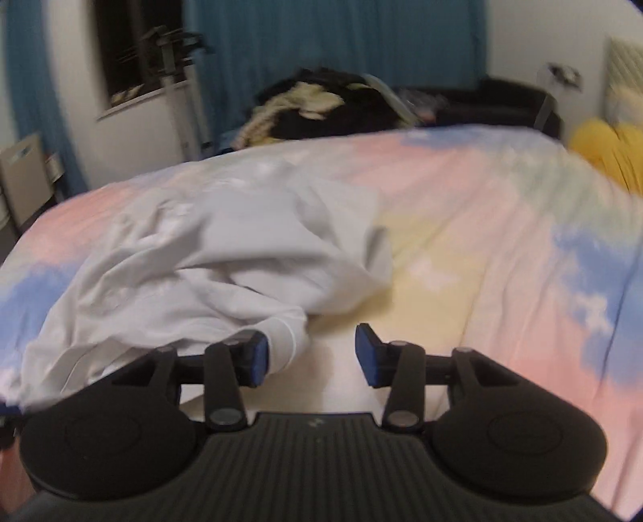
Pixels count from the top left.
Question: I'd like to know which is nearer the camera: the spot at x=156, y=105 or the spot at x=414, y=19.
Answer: the spot at x=414, y=19

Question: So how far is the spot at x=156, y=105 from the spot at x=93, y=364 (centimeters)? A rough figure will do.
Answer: 169 centimeters

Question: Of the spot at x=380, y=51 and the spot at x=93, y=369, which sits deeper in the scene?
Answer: the spot at x=380, y=51

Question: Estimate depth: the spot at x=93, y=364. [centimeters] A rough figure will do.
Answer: 17 centimeters

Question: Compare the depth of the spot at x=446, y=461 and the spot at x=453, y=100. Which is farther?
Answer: the spot at x=453, y=100

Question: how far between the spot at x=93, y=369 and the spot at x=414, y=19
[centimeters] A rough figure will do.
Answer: 185 centimeters

